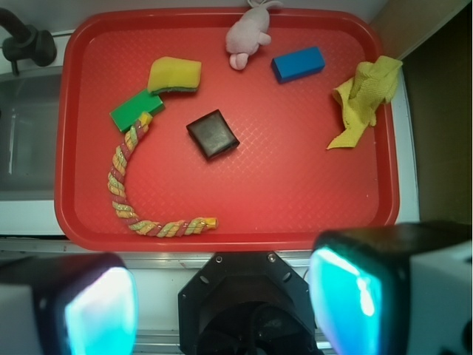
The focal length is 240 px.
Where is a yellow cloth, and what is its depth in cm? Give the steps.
Pixel: (363, 100)
Opposite edges: (328, 149), (386, 56)
Size in the image = sqrt((386 - 328)^2 + (149 - 56)^2) = 110 px
True size ≈ 13.1 cm
Distance from the camera = focal length * true size / size in the image = 240 * 13.1 / 110 = 28.6 cm
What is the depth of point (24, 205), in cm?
31.2
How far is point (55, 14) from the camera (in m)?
0.30
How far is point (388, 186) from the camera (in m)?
0.30
